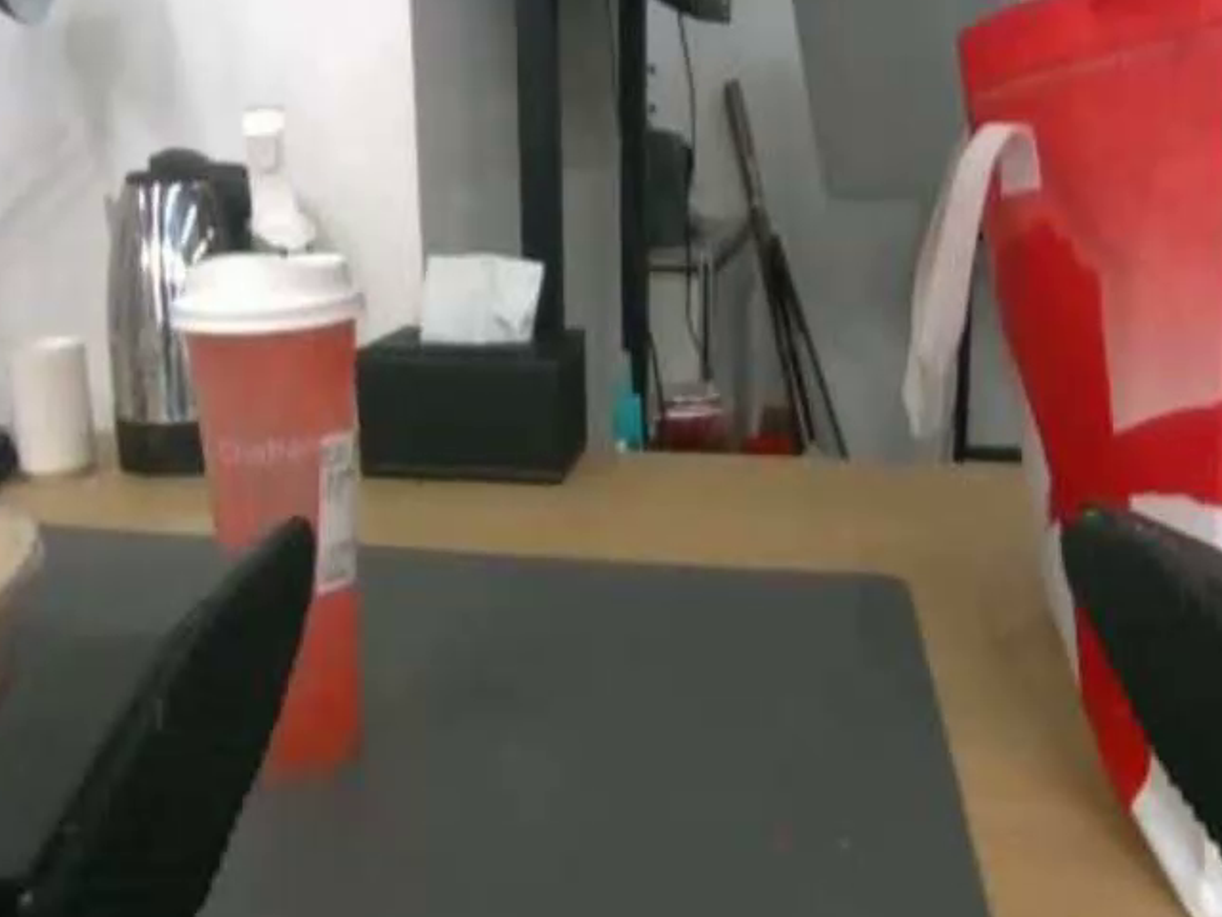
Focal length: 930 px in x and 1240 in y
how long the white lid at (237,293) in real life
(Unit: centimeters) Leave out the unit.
8.2
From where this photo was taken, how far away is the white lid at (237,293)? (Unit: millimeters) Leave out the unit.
420
